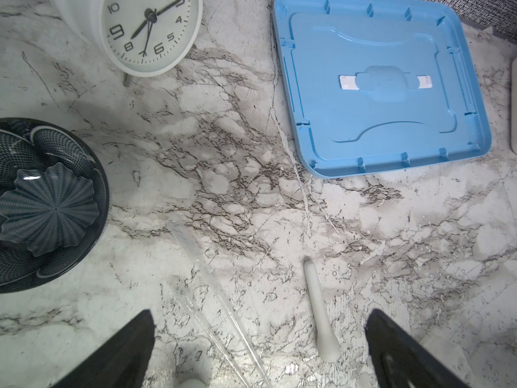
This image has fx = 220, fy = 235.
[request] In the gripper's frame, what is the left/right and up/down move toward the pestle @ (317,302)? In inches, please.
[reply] Move 2.7 in right and 4.6 in down.
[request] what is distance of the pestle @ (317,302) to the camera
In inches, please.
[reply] The pestle @ (317,302) sits about 9.6 in away.
